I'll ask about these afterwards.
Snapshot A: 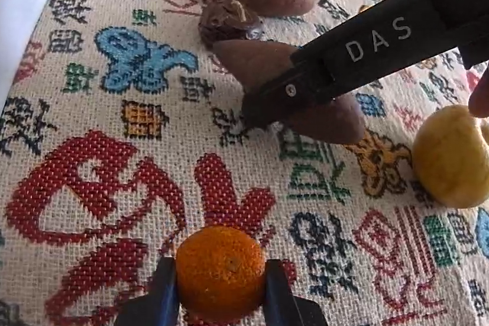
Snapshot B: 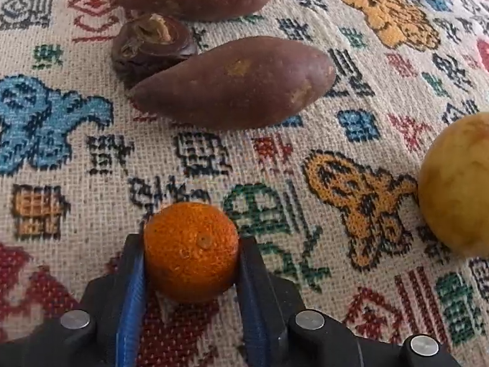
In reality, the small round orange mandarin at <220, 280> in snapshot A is 2.6 cm wide.
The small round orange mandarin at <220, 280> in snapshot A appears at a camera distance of 10.2 cm.
